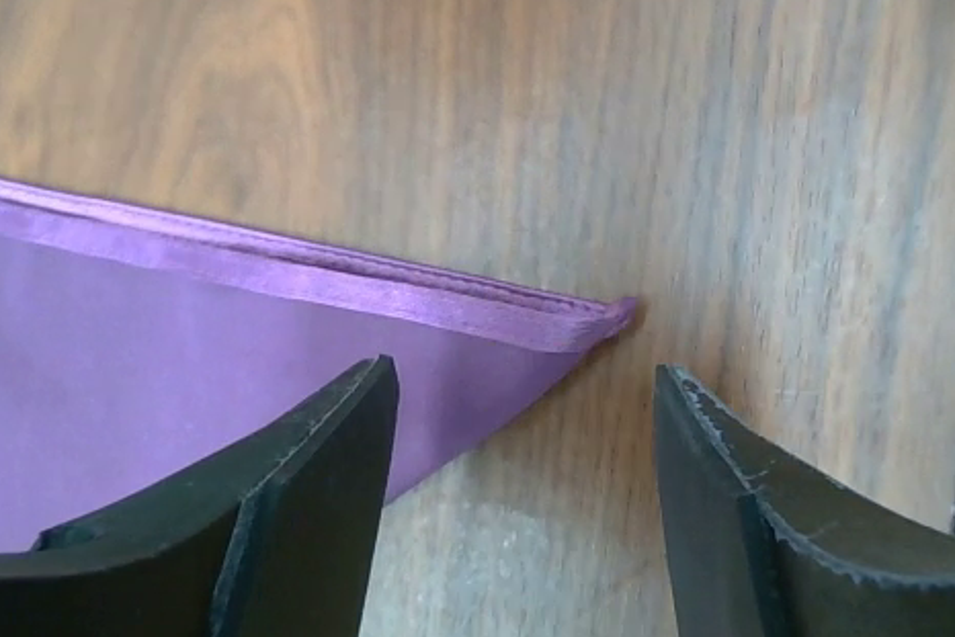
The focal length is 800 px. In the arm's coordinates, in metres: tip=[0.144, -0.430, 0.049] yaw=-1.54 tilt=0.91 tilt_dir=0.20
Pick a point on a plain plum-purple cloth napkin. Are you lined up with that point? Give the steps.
Plain plum-purple cloth napkin: pixel (91, 345)
Going straight down, the gripper lands at: (543, 376)
Offset right in the image ≈ -0.118 m
Offset up in the image ≈ 0.004 m
Image right, in the arm's axes = (cos(yaw), sin(yaw)) = (cos(-1.54), sin(-1.54)) = (0.031, -1.000)
Image up, in the arm's axes = (-sin(yaw), cos(yaw)) = (1.000, 0.031)
Move = offset right · image right + offset up · image up = -0.118 · (0.031, -1.000) + 0.004 · (1.000, 0.031) = (0.000, 0.118) m
New position = tip + move = (0.144, -0.430) + (0.000, 0.118) = (0.144, -0.312) m
Distance to move = √(0.000² + 0.118²) = 0.118 m
Lined up (within 0.02 m)? 0.118 ≥ 0.02, so no
